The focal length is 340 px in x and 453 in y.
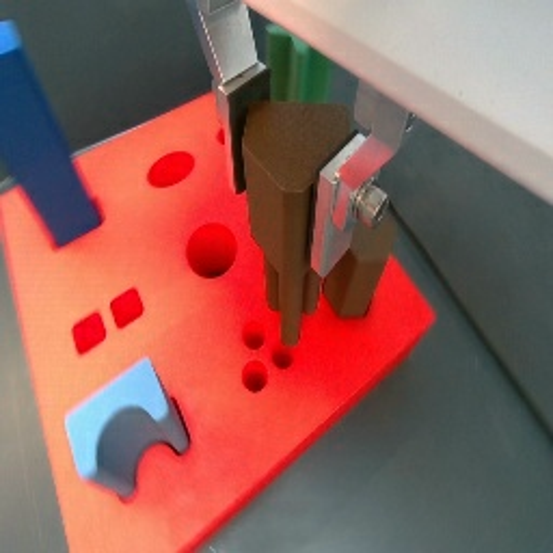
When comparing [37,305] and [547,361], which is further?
[547,361]

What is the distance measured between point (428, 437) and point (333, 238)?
0.575ft

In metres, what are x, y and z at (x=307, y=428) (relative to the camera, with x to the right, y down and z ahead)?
(0.021, 0.065, 0.191)

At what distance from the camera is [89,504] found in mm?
172

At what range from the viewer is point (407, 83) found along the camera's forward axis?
70 mm

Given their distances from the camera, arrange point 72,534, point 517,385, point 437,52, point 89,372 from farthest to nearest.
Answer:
point 517,385
point 89,372
point 72,534
point 437,52

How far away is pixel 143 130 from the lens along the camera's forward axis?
283 millimetres

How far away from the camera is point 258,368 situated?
21.0cm

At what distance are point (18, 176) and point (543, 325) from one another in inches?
13.92

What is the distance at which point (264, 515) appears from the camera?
0.218 metres

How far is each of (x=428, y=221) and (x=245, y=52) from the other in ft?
0.737

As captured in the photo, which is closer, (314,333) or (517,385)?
(314,333)

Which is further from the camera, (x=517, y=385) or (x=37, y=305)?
(x=517, y=385)

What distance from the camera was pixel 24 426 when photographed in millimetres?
234

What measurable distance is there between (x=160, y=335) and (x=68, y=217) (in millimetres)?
90

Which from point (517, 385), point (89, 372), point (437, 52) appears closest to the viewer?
point (437, 52)

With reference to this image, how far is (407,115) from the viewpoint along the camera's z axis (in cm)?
9.1

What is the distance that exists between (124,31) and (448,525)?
0.396 metres

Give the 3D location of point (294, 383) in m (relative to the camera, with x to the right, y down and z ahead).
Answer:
(0.015, 0.048, 0.201)

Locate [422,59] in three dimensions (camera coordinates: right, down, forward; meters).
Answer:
(0.030, -0.033, 0.067)

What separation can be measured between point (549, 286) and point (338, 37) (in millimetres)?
250

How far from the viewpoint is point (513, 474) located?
23.3cm

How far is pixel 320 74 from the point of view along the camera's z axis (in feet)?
0.595
